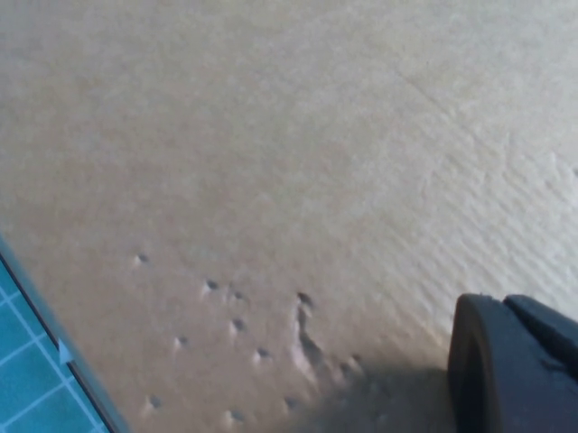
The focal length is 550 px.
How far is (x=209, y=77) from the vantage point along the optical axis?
158mm

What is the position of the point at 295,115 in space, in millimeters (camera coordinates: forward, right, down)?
(155, 4, -31)

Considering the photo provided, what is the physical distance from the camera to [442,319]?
131 millimetres

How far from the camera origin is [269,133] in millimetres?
151

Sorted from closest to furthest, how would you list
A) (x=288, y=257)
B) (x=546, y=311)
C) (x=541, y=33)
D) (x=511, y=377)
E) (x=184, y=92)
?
1. (x=511, y=377)
2. (x=546, y=311)
3. (x=288, y=257)
4. (x=184, y=92)
5. (x=541, y=33)

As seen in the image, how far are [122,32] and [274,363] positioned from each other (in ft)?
0.349

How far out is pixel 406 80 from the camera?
0.167 m

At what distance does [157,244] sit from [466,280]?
0.250ft

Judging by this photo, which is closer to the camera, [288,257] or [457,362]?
[457,362]

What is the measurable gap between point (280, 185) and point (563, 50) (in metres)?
0.113

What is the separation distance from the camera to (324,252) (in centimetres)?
13.5

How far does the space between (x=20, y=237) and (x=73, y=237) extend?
0.012m

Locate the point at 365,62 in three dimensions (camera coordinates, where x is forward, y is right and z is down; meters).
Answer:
(0.169, 0.025, -0.050)

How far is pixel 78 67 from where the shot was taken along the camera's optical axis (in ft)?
0.503

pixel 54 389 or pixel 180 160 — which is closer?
pixel 180 160

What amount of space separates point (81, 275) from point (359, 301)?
2.53 inches

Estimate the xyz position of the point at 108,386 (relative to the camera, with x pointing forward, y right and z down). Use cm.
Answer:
(11.4, -3.6, 3.4)

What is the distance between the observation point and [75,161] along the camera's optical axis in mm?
138

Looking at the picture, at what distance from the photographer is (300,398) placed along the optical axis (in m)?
0.117

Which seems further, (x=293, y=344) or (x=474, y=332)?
(x=293, y=344)

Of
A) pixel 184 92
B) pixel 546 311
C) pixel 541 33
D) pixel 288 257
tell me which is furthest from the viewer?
pixel 541 33

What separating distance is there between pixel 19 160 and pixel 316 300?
81mm

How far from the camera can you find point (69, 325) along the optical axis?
0.119 m
